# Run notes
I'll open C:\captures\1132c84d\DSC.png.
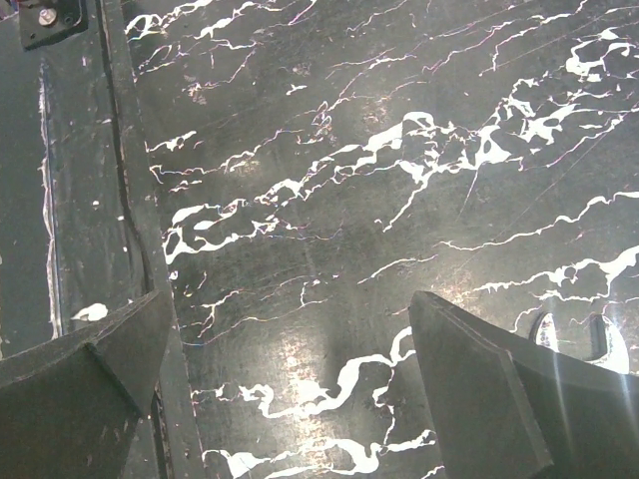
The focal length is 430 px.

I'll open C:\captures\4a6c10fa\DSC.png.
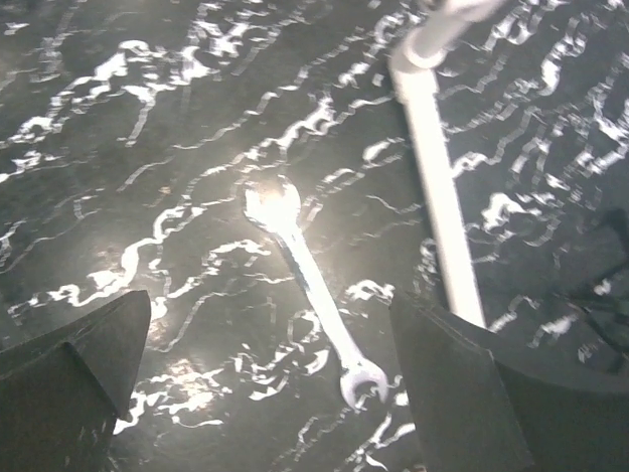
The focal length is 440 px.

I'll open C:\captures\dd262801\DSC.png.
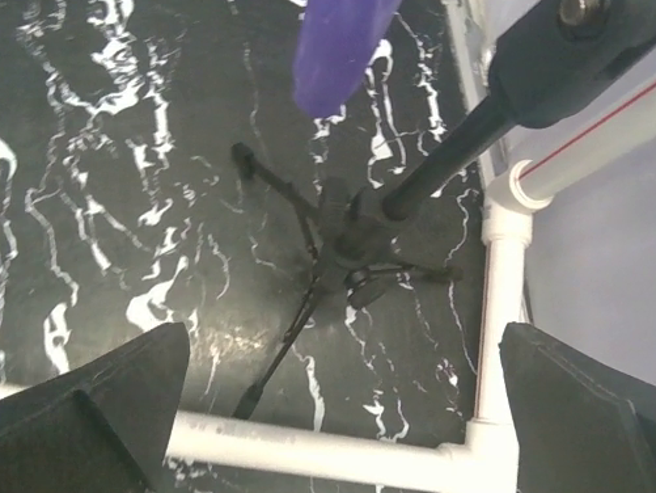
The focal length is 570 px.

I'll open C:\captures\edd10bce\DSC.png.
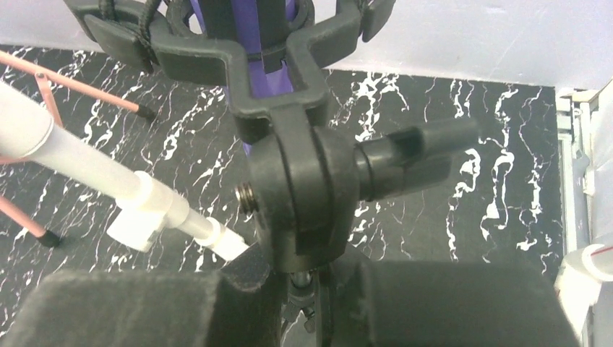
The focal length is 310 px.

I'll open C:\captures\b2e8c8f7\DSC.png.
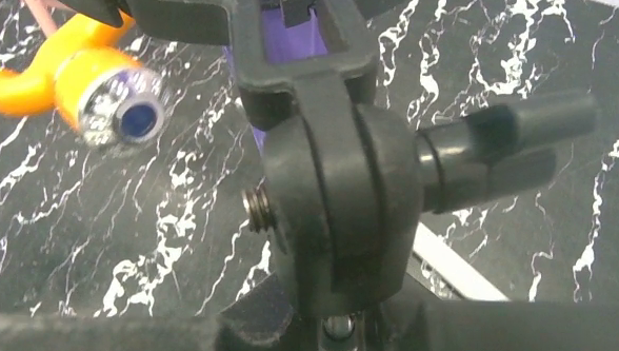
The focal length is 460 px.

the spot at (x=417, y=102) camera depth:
49.9cm
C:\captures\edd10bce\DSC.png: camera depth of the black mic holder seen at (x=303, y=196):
5.4cm
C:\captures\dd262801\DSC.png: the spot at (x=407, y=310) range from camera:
37.9cm
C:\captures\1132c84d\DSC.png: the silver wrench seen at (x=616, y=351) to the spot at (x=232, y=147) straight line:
28.2cm
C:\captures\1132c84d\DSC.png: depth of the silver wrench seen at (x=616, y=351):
24.6cm
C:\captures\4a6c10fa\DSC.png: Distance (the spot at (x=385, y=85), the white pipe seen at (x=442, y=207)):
12.2cm
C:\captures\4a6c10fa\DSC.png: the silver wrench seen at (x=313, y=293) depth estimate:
38.5cm
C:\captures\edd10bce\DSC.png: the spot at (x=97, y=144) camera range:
52.2cm
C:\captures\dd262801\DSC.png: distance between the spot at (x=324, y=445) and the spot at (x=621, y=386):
25.3cm
